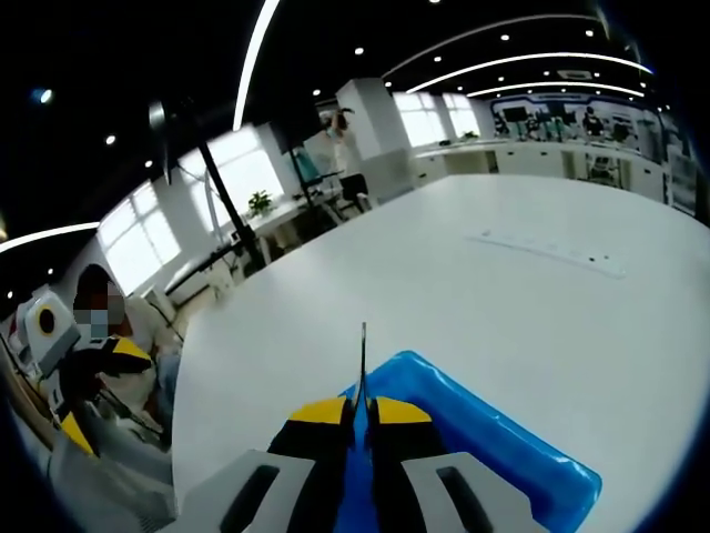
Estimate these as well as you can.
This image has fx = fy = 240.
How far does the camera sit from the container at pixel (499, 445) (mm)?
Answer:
93 mm
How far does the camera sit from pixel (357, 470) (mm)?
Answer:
130 mm
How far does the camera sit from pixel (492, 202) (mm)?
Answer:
499 mm
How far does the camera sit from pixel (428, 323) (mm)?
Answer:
249 mm
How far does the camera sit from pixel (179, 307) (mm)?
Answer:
3390 mm
